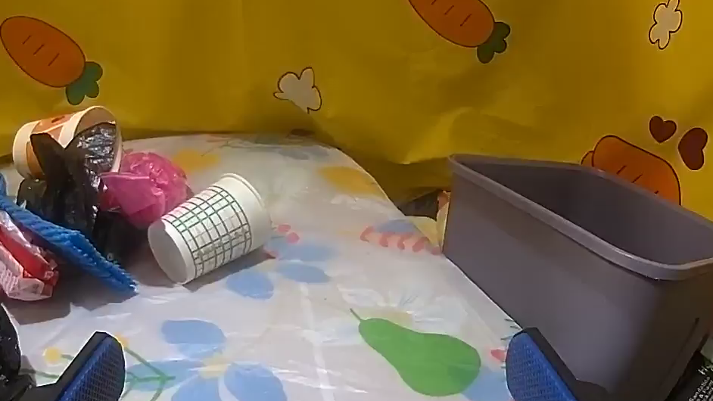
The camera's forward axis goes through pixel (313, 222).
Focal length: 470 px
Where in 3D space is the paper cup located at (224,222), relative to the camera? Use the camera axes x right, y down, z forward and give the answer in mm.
-63, 8, 338
